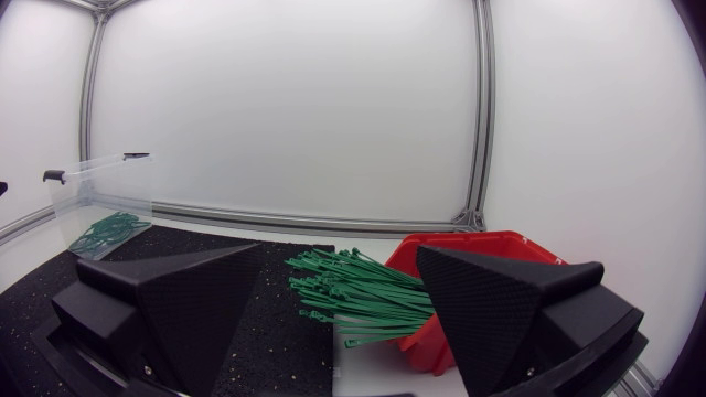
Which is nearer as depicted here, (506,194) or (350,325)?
(350,325)

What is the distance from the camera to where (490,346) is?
1.93 inches

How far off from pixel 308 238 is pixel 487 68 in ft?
2.079

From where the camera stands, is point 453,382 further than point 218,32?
No

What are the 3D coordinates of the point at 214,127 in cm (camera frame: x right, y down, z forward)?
(-33.7, -15.5, 58.7)

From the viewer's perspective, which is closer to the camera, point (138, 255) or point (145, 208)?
point (138, 255)

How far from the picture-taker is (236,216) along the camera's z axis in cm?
59.4

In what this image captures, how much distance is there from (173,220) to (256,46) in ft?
1.710

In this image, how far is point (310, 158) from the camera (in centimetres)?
61.0

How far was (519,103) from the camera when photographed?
441 millimetres

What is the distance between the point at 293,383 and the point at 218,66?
688 mm

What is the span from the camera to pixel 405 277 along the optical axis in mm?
304

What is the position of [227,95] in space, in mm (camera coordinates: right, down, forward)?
(-296, -235, 571)

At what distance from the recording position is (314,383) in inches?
7.59

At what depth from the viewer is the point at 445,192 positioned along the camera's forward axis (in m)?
0.634

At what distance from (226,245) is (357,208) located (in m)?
0.332

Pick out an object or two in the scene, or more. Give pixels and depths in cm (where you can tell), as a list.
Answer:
- mat [199, 243]: 46.1 cm
- transparent bin [99, 181]
- green cable ties [353, 292]
- red box [484, 245]: 32.2 cm

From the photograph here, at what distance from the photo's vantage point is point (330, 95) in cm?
57.9
